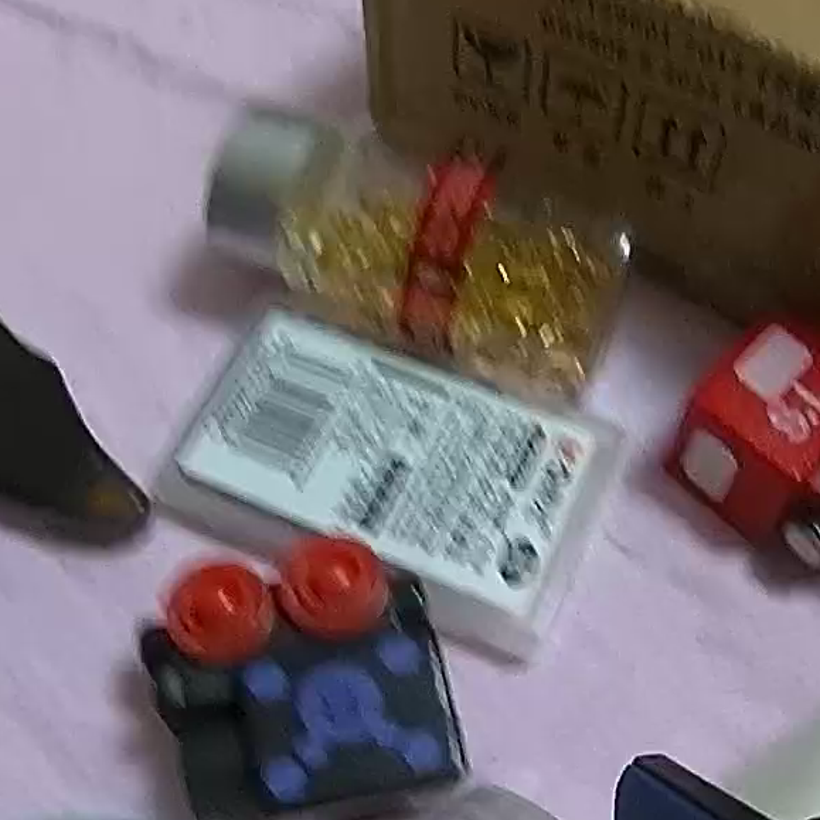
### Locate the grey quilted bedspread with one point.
I don't see a grey quilted bedspread.

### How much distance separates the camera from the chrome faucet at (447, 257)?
No chrome faucet in view, so I can't say.

### Is a red toy truck in the frame? (yes/no)
Yes

### Locate the flat packet and estimate the distance from the camera (cm).
(398, 475), 21.3 cm

